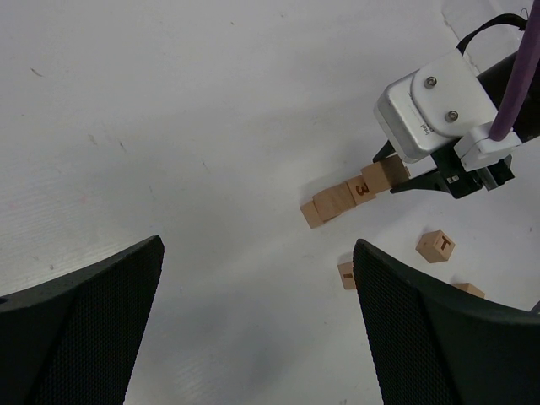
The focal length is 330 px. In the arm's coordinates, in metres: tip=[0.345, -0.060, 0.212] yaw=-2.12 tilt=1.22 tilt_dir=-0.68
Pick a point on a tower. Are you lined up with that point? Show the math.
Tower: at (337, 201)
Going straight down, the gripper lands at: (195, 280)
Gap right in the picture ≈ 0.132 m
Gap up in the picture ≈ 0.083 m
Picture right, in the arm's axes = (cos(yaw), sin(yaw)) = (cos(-2.12), sin(-2.12)) = (-0.522, -0.853)
Picture up, in the arm's axes = (-sin(yaw), cos(yaw)) = (0.853, -0.522)
Move = gap right × picture right + gap up × picture up = 0.132 × (-0.522, -0.853) + 0.083 × (0.853, -0.522) = (0.002, -0.156) m
Goal = tip + move = (0.345, -0.060) + (0.002, -0.156) = (0.347, -0.216) m
Distance to move = √(0.002² + (-0.156)²) = 0.156 m
Lined up (within 0.02 m)? 0.156 ≥ 0.02, so no
